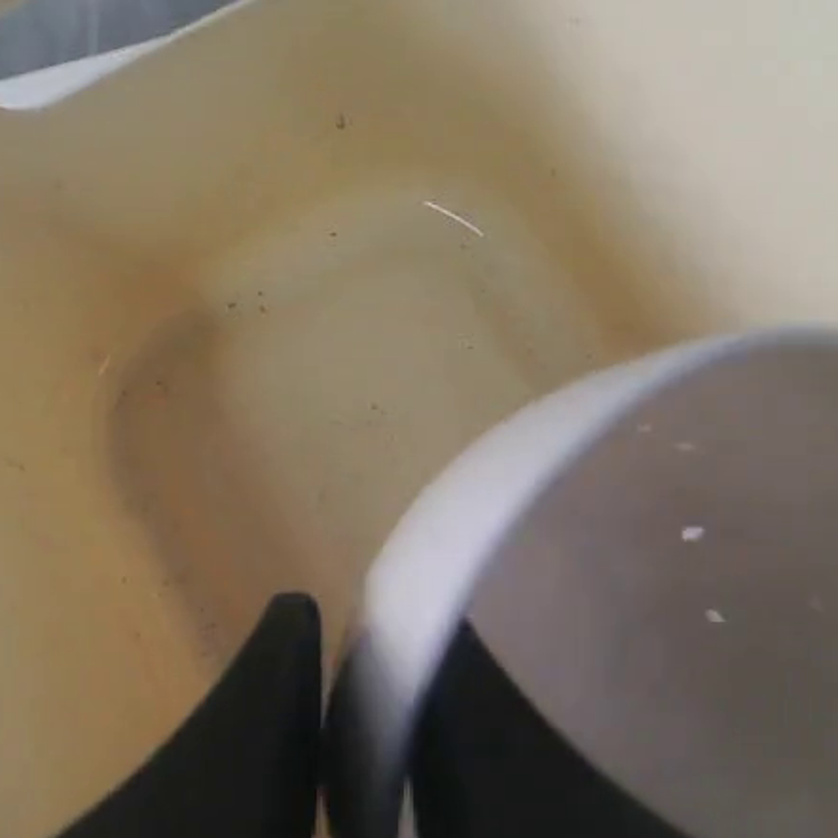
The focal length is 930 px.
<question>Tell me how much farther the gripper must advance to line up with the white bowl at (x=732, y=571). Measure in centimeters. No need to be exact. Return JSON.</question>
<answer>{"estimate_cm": 4}</answer>
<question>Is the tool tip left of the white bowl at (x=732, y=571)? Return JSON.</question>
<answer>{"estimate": true}</answer>
